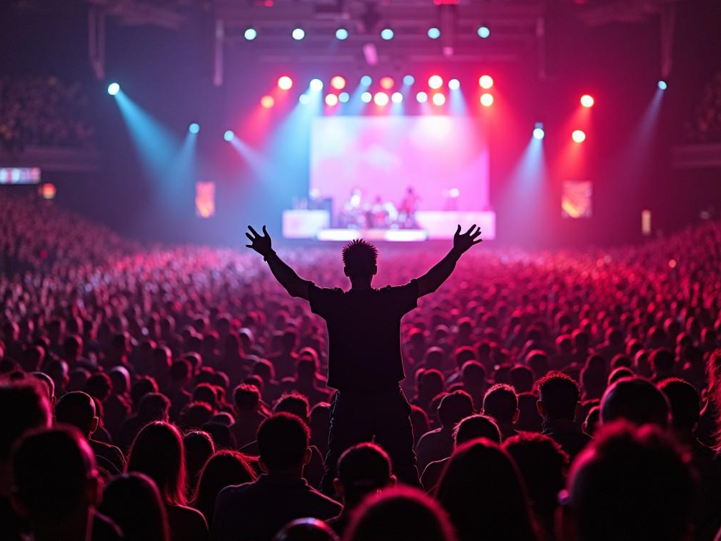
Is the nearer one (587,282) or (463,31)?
(587,282)

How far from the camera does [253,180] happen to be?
121ft

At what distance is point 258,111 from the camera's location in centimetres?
3589

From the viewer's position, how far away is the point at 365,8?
23.0m

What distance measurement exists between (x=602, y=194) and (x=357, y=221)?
10.5 m

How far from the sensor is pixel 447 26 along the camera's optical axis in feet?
75.1

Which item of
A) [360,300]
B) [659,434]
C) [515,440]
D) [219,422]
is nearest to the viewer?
[659,434]

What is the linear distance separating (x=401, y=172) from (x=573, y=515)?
108 feet

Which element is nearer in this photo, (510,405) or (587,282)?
(510,405)

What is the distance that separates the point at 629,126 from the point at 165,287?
24.5 metres

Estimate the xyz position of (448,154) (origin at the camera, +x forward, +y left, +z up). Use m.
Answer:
(34.90, -3.54, 4.66)

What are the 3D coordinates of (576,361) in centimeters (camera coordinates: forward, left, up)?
(953, -237, -100)

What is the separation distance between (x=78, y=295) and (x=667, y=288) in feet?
34.1

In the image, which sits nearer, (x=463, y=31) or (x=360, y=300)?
(x=360, y=300)

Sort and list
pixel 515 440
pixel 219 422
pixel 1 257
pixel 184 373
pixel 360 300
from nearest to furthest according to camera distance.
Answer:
pixel 515 440 < pixel 360 300 < pixel 219 422 < pixel 184 373 < pixel 1 257

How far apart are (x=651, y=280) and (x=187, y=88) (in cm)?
2489

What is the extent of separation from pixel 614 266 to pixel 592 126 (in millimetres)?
15339

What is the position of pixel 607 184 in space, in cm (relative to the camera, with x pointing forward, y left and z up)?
(3566, -1015, 355)

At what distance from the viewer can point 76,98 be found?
36294 mm

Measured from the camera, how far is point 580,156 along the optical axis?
35.7m

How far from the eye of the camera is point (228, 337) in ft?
31.3

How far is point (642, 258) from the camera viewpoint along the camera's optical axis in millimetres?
24241

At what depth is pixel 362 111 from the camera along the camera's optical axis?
35117 millimetres
